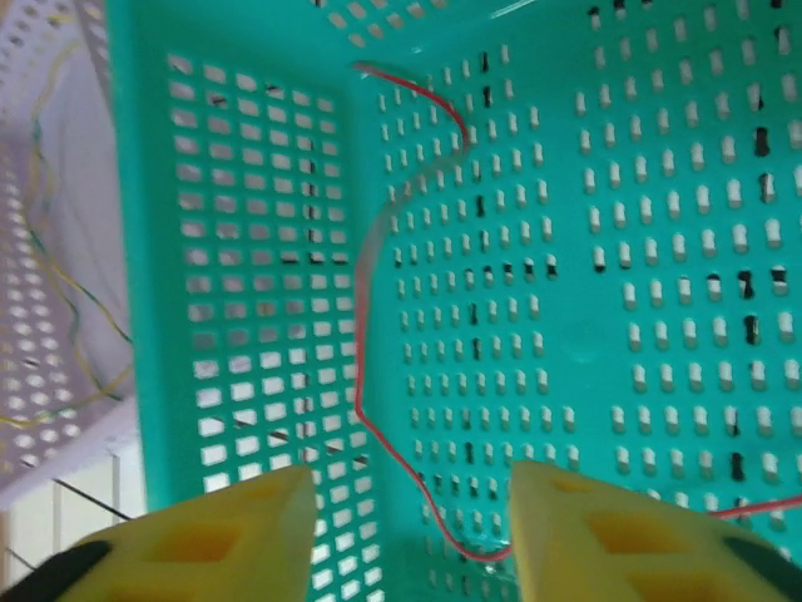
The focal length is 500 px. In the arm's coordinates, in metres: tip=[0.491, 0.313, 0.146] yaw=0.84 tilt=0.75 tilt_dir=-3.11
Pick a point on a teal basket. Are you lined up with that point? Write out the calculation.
Teal basket: pixel (226, 251)
Where the gripper would land if it went straight down: (576, 404)
Error right in the picture ≈ -0.113 m
Error up in the picture ≈ 0.062 m
Picture right, in the arm's axes = (cos(yaw), sin(yaw)) = (cos(0.84), sin(0.84)) = (0.667, 0.745)
Picture up, in the arm's axes = (-sin(yaw), cos(yaw)) = (-0.745, 0.667)
Move = error right × picture right + error up × picture up = -0.113 × (0.667, 0.745) + 0.062 × (-0.745, 0.667) = (-0.122, -0.043) m
Goal = tip + move = (0.491, 0.313) + (-0.122, -0.043) = (0.369, 0.270) m
Length of the move = √((-0.122)² + (-0.043)²) = 0.129 m
Lined up (within 0.02 m)? 0.129 ≥ 0.02, so no
